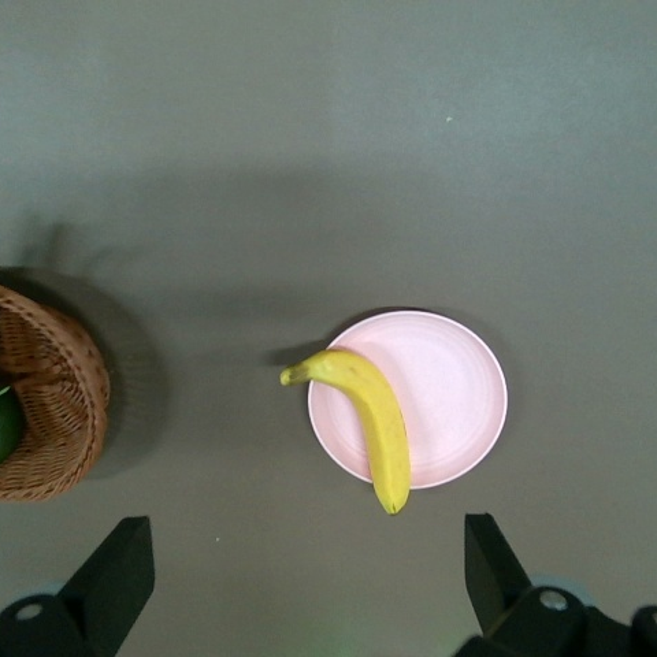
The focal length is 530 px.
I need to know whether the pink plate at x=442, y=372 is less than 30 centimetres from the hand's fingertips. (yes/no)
No.

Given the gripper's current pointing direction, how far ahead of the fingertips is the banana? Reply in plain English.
The banana lies ahead of the gripper tips, along the gripper axis, by 33.4 centimetres.

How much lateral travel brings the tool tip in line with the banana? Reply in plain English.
The side-to-side move that centers the gripper on the banana is 0.9 centimetres to the right.

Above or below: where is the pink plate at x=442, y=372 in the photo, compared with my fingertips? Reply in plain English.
In the photo, the pink plate at x=442, y=372 is above the fingertips.

